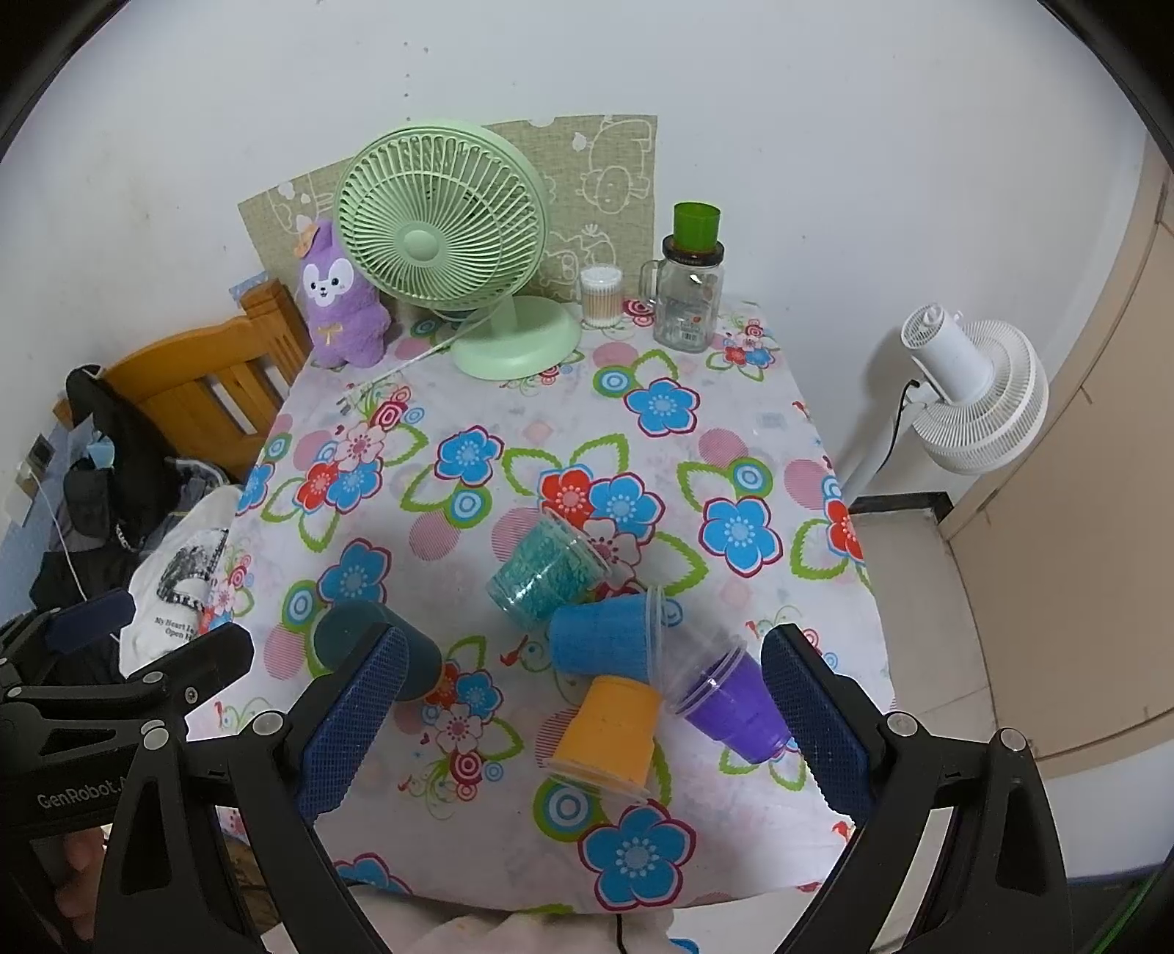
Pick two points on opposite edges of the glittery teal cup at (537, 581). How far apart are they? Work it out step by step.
Physical span ≈ 8.2 cm
Endpoints: (506, 613), (583, 536)
Apparent span = sqrt((583 - 506)^2 + (613 - 536)^2) = 109 px
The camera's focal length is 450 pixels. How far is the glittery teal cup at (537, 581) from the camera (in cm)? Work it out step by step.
Depth = focal length * physical span / apparent span = 450 * 8.2 / 109 = 33.9 cm
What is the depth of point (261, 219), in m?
0.438
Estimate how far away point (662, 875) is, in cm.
24.7
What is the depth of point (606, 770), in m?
0.242
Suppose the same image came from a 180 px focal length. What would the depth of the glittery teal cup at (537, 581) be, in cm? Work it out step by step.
Depth = focal length * physical span / apparent span = 180 * 8.2 / 109 = 13.5 cm
